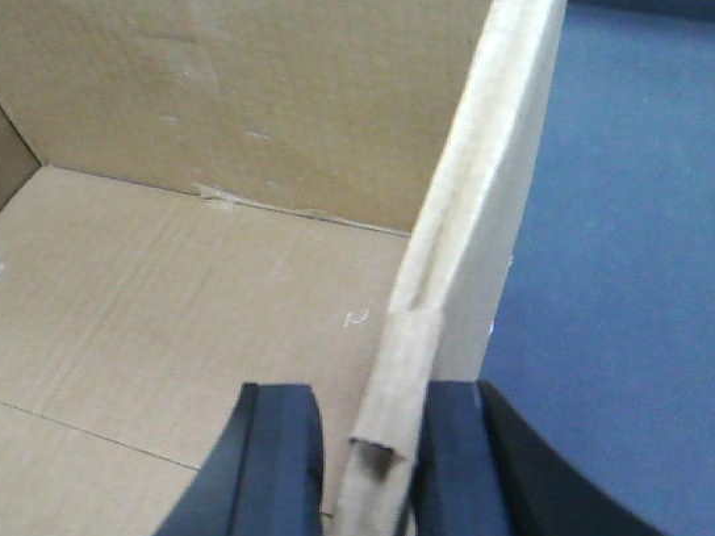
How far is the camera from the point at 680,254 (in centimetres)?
57.0

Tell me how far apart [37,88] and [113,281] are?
0.373 ft

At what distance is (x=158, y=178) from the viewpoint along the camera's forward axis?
1.271ft

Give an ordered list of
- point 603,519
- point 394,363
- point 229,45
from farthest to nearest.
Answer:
point 229,45, point 394,363, point 603,519

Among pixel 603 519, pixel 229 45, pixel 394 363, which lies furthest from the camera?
pixel 229 45

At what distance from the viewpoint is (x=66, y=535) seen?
0.29 meters

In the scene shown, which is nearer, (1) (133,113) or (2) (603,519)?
(2) (603,519)

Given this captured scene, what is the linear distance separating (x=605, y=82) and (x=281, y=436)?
718mm

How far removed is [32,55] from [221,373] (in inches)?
7.57

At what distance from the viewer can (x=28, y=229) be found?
39.1 cm

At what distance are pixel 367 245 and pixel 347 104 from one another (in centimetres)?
9.1

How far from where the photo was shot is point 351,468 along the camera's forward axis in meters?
0.09

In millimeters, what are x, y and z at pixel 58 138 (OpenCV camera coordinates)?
(-178, -78, 390)

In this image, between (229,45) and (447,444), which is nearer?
(447,444)

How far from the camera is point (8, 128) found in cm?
39.1

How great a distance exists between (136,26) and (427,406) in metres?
0.26

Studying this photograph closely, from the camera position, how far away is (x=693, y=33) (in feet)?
2.49

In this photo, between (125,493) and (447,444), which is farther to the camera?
(125,493)

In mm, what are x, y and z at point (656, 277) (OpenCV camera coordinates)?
(254, 8, 556)

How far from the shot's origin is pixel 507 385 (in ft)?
1.52

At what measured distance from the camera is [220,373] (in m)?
0.32

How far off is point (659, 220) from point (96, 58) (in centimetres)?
49.0

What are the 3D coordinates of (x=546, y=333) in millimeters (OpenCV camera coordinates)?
(146, 50, 508)
